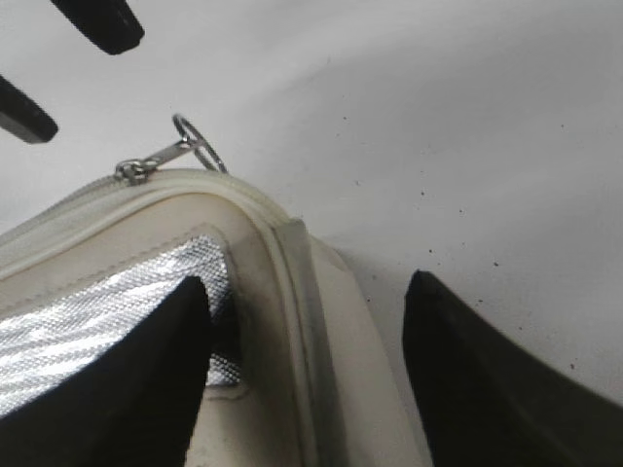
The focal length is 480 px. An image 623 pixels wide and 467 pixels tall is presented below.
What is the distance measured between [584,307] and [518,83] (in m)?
0.110

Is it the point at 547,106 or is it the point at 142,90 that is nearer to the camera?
the point at 547,106

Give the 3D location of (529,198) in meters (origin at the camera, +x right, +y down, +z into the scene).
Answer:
(0.101, -0.008, 0.226)

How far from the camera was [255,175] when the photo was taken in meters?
0.261

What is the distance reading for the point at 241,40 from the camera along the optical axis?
10.84 inches

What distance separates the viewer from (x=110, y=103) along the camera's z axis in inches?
11.38

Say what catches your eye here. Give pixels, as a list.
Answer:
- ring [197, 143]

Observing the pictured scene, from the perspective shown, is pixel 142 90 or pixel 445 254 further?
pixel 142 90

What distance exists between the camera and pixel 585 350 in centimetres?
21.0

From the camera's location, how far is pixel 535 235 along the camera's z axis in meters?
0.223

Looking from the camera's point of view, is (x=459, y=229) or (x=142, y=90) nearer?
(x=459, y=229)

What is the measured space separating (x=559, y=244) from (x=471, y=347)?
0.160 metres

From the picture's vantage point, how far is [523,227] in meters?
0.225

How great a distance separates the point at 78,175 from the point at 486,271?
235 millimetres

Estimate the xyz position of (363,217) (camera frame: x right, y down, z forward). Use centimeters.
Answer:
(2.5, 0.1, 24.4)

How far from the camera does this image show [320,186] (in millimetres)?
251

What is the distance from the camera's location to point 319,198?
0.822ft
